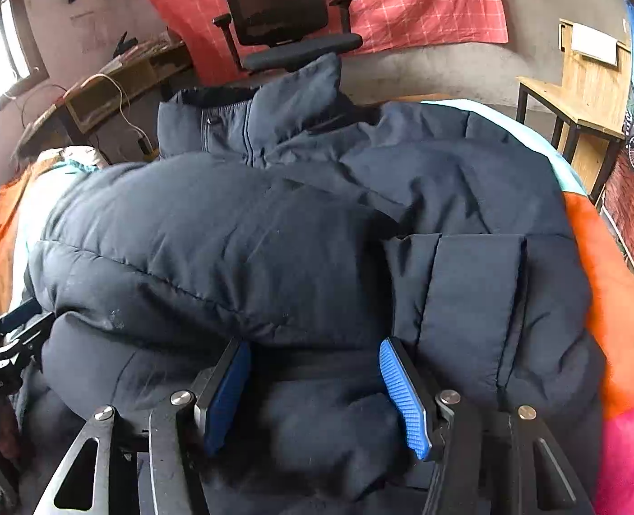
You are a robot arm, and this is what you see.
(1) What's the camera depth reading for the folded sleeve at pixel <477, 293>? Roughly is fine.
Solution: Somewhere near 4 inches.
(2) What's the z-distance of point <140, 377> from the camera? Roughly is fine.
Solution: 3 inches.
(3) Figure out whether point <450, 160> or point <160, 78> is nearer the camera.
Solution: That's point <450, 160>.
